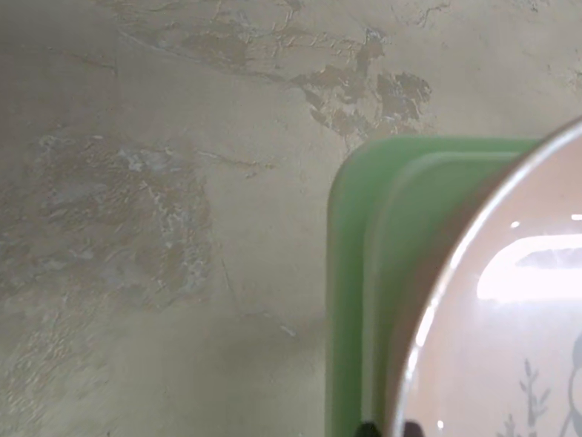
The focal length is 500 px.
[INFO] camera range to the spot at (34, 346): 22.7 cm.
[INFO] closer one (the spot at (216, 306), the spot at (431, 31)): The spot at (216, 306).
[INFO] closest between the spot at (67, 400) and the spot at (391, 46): The spot at (67, 400).
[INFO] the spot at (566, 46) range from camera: 53.7 cm.
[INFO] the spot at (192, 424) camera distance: 24.2 cm.
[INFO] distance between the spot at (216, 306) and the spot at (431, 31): 29.0 cm.
